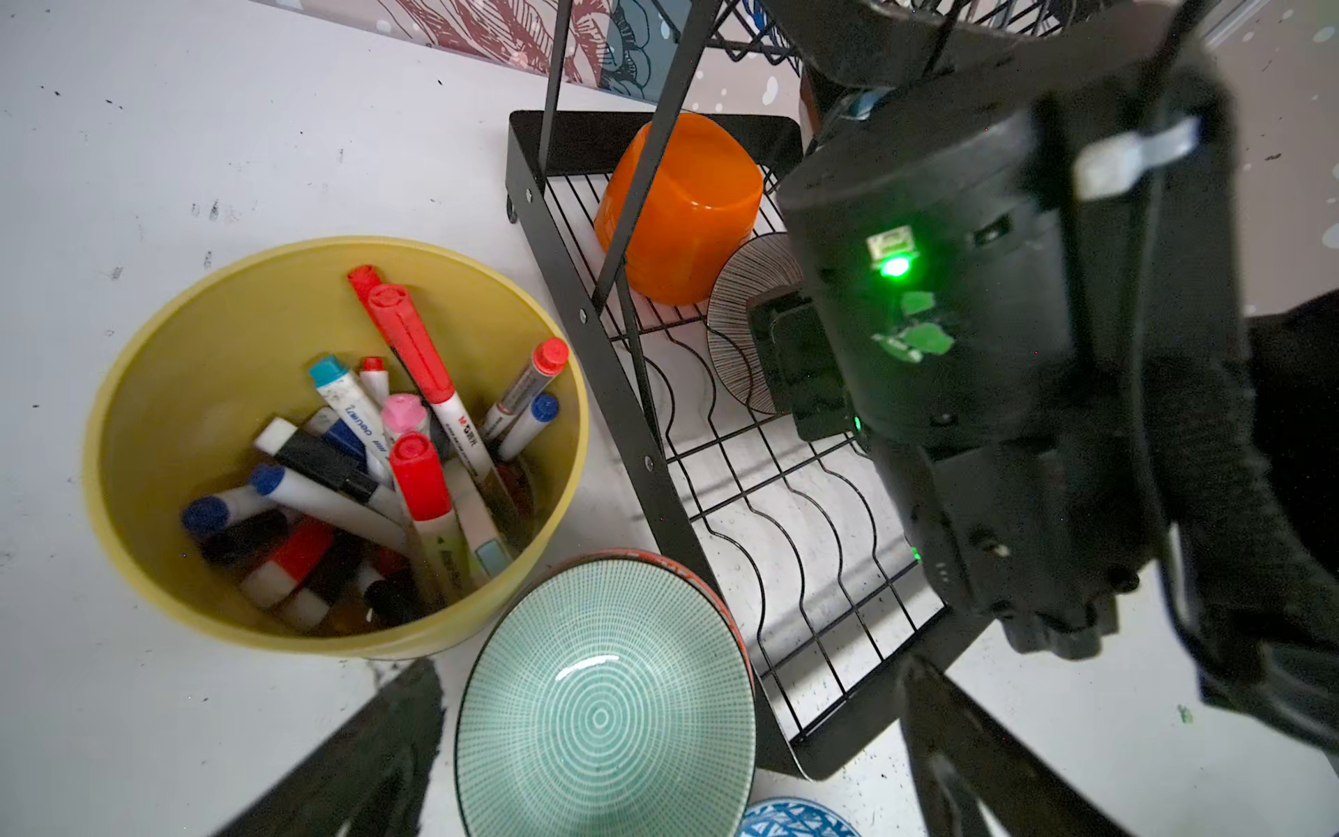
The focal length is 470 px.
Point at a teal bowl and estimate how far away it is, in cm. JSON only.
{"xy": [607, 707], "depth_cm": 21.8}
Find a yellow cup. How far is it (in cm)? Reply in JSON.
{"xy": [206, 373], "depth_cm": 13.8}
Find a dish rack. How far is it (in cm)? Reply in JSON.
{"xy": [769, 510], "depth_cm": 32.9}
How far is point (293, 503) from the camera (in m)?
0.155
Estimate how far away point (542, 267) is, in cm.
34.3
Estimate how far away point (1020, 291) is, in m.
0.082
